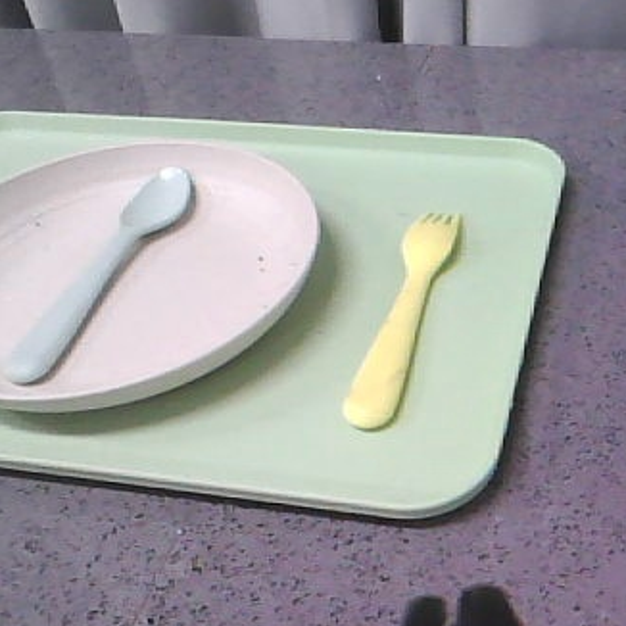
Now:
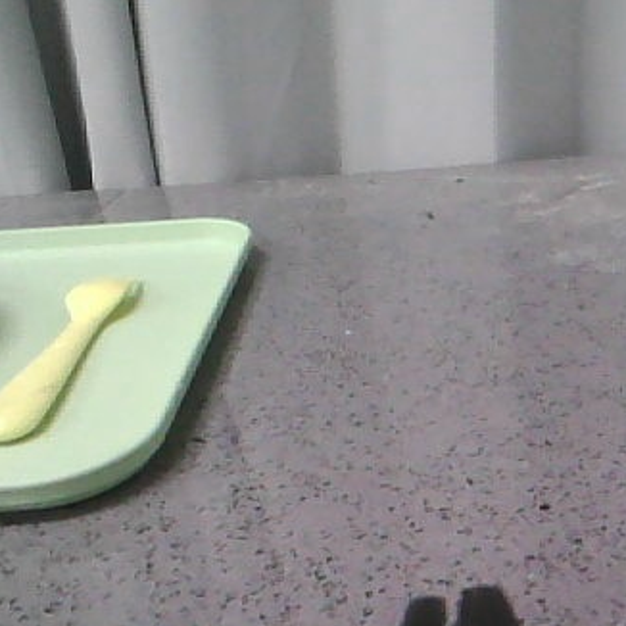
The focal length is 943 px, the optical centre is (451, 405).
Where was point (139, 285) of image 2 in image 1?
[462, 224]
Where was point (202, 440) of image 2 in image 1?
[524, 455]
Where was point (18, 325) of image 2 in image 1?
[357, 261]
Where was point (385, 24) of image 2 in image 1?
out of view
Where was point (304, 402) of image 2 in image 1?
[612, 423]
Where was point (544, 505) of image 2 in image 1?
out of view
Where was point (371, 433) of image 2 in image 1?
out of view
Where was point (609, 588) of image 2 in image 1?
out of view
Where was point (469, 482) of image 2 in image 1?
out of view
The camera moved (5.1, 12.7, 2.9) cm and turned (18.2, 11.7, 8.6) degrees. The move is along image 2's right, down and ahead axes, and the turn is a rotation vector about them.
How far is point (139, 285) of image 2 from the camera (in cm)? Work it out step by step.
Match in image 1: (462, 224)
Lens distortion: small
Corrected for the turn = (462, 224) rotated by (-18.2, -11.7, -8.6) degrees = (262, 541)
Disparity in y = 541 - 285 = 256 px
Pixels from centre = 541 - 405 = 136 px
Depth = (focal length · move down - pixels from centre · move ahead) / disparity = (943 · 12.7 - 136 · 2.9) / 256 = (11976.1 - 394.4) / 256 = 11581.7 / 256 = 45.2 cm
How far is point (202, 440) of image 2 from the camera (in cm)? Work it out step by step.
Match in image 1: (524, 455)
Lens distortion: small
Corrected for the turn = (524, 455) rotated by (-18.2, -11.7, -8.6) degrees = (359, 775)
Disparity in y = 775 - 440 = 335 px
Pixels from centre = 775 - 405 = 370 px
Depth = (focal length · move down - pixels from centre · move ahead) / disparity = (943 · 12.7 - 370 · 2.9) / 335 = (11976.1 - 1073) / 335 = 10903.1 / 335 = 32.5 cm
